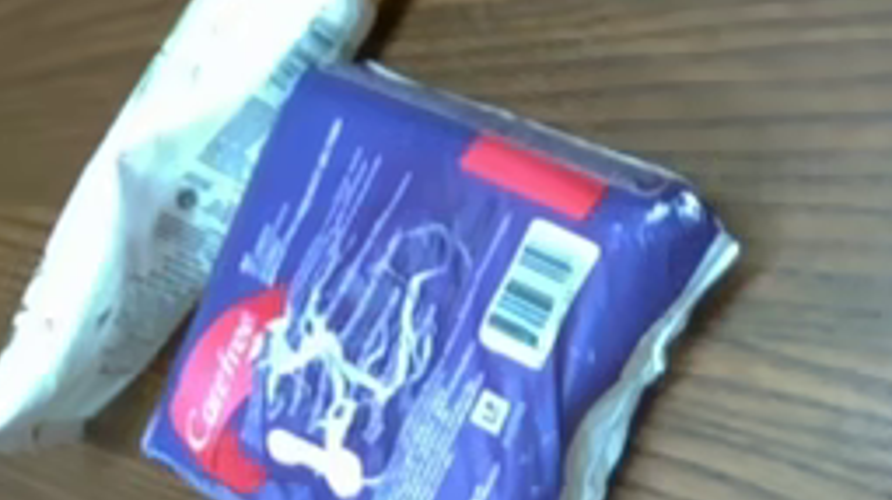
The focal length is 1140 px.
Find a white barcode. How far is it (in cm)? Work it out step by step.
Pixel: (550, 263)
Opposite edges: (508, 353), (567, 231)
Size in pixels = sqrt((567 - 508)^2 + (353 - 231)^2) = 136 px
True size ≈ 3.3 cm
Depth = focal length * true size / size in pixels = 1140 * 3.3 / 136 = 27.7 cm
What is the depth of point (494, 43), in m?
0.352
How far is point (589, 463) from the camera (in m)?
0.289
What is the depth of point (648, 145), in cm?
32.2
